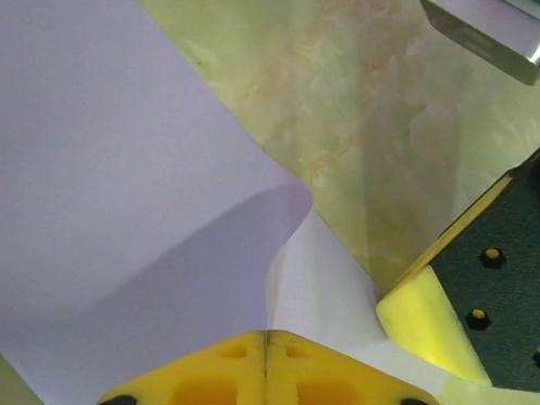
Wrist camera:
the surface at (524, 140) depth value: 0.228 m
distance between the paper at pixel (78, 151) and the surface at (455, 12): 0.116 m
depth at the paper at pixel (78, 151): 0.125 m
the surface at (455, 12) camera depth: 0.119 m
